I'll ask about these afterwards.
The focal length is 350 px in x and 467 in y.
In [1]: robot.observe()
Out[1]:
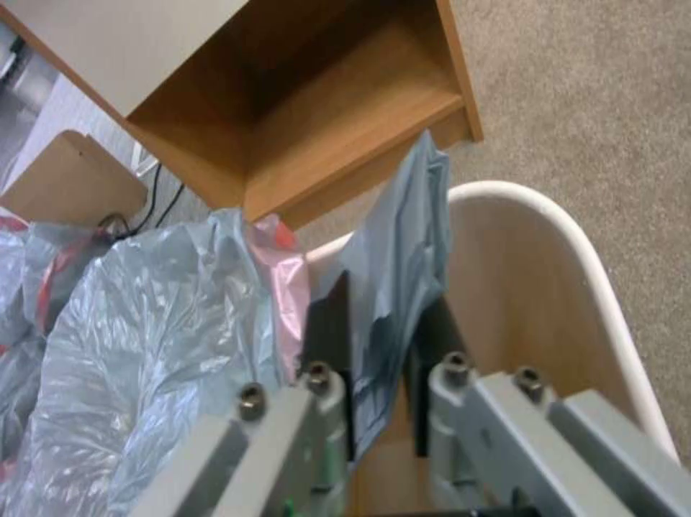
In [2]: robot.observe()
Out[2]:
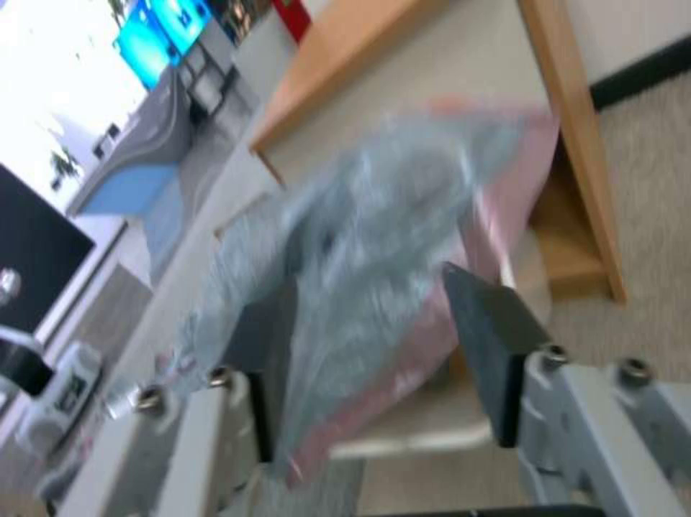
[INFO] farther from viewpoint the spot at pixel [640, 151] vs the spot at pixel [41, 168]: The spot at pixel [41, 168].
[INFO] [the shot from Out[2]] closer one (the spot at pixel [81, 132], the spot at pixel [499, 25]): The spot at pixel [499, 25].
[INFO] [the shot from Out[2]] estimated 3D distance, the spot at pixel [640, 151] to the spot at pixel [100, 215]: 6667 mm.
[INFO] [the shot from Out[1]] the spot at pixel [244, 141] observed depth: 618 mm.
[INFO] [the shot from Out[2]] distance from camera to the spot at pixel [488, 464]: 519 mm.
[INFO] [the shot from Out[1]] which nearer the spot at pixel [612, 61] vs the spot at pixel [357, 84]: The spot at pixel [612, 61].
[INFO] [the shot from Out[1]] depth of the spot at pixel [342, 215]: 561 mm.
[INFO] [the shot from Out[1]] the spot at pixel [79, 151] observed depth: 875 mm.
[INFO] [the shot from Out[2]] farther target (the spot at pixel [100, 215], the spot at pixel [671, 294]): The spot at pixel [100, 215].
